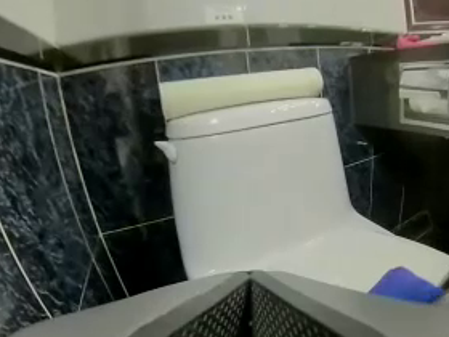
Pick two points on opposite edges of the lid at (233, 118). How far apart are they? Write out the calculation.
Actual size ≈ 33.6 cm
Opposite edges: (168, 130), (328, 103)
Size in the image = √((328 − 168)² + (130 − 103)²) = 162 px
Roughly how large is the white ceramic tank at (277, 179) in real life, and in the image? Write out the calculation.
Actual size ≈ 37.8 cm
Opposite edges: (174, 201), (342, 166)
Size in the image = √((342 − 174)² + (201 − 166)²) = 172 px
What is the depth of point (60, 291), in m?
0.275
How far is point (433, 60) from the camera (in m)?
0.477
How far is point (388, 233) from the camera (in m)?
0.482
